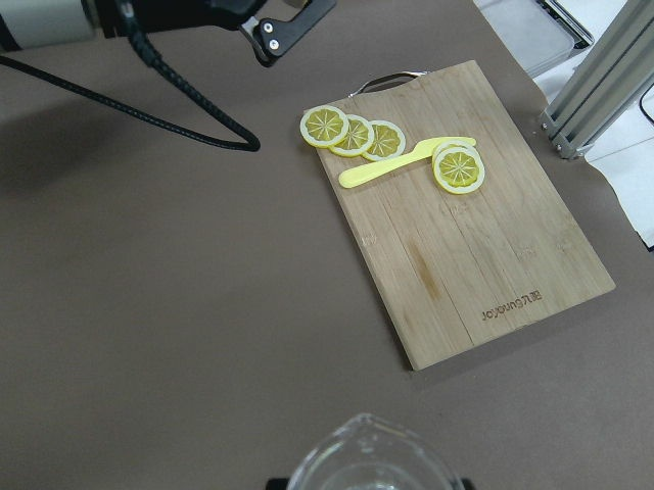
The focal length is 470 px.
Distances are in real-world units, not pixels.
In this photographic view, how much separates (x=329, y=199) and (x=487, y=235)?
0.596 feet

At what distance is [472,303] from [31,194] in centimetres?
50.4

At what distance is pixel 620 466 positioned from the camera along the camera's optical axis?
45.5cm

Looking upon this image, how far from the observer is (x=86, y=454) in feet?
1.446

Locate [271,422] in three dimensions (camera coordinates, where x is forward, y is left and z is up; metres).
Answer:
(0.458, 0.055, -0.173)

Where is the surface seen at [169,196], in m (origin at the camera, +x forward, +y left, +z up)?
(0.543, 0.183, 0.054)

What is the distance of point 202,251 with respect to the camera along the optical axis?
20.46 inches

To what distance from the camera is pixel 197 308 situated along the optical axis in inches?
19.52

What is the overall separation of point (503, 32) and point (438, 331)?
0.532 meters

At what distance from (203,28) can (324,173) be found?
274 mm

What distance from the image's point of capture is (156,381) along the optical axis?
1.533 ft

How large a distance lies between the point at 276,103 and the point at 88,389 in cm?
38.6

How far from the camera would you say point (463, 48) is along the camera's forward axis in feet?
2.098

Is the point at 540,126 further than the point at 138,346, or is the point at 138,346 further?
the point at 540,126

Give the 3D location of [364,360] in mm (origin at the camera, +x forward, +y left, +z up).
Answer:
(483, -37, -120)

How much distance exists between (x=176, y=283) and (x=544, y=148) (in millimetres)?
460

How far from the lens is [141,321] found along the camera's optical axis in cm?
48.8

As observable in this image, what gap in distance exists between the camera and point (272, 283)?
509mm

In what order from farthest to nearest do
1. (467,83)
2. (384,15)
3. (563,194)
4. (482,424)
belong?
(384,15) → (467,83) → (563,194) → (482,424)

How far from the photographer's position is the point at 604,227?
21.49 inches

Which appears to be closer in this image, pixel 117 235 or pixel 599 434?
pixel 599 434

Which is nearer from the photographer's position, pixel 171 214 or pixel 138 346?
pixel 138 346

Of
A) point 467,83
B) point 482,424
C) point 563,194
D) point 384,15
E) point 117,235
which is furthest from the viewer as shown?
point 384,15
